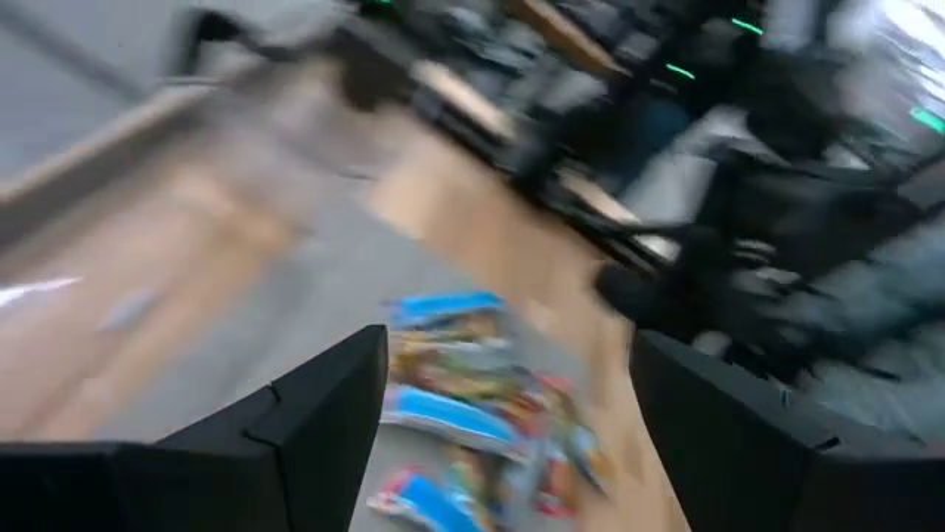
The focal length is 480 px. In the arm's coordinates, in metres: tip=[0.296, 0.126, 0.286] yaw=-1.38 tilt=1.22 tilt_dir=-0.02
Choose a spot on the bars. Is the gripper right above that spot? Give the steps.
Bars: at (465, 399)
Where the gripper would land: below the picture
Error right in the picture: about 0.126 m
Error up in the picture: about 0.164 m
Picture right, in the arm's axes = (cos(yaw), sin(yaw)) = (cos(-1.38), sin(-1.38)) = (0.190, -0.982)
Picture up, in the arm's axes = (-sin(yaw), cos(yaw)) = (0.982, 0.190)
Move = error right * picture right + error up * picture up = 0.126 * (0.190, -0.982) + 0.164 * (0.982, 0.190) = (0.185, -0.093) m
Target = tip + move = (0.296, 0.126) + (0.185, -0.093) = (0.481, 0.033) m
Distance to move = sqrt(0.185^2 + (-0.093)^2) = 0.207 m
Lined up (within 0.02 m)? 0.207 >= 0.02, so no
